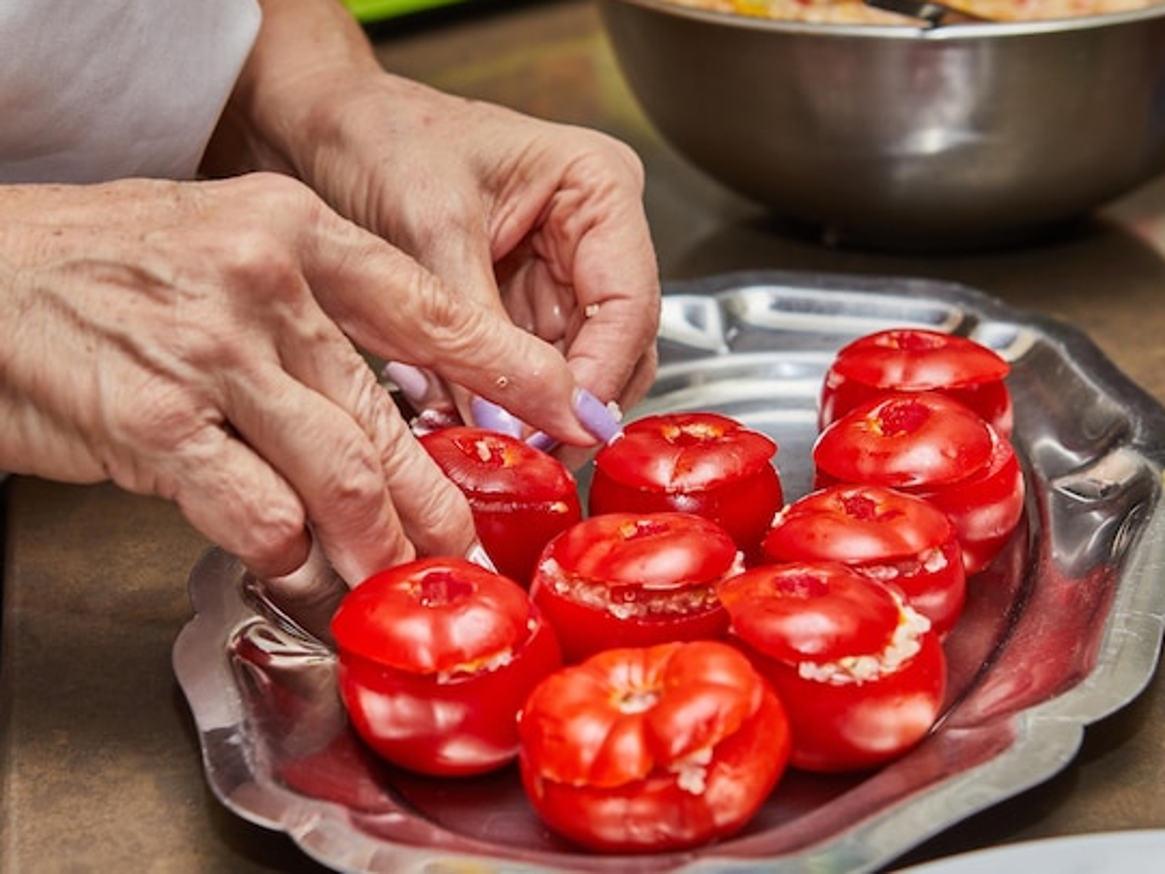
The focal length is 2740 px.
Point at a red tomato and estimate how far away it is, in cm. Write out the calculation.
Location: (653, 748)
Edge pixels: (520, 767), (787, 726)
Apparent size = sqrt((787 - 520)^2 + (767 - 726)^2) = 270 px
Physical size ≈ 6.3 cm
Depth = focal length * physical size / apparent size = 2740 * 6.3 / 270 = 63.9 cm
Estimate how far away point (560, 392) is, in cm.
75.6
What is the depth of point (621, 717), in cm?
64.0
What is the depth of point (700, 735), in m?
0.634
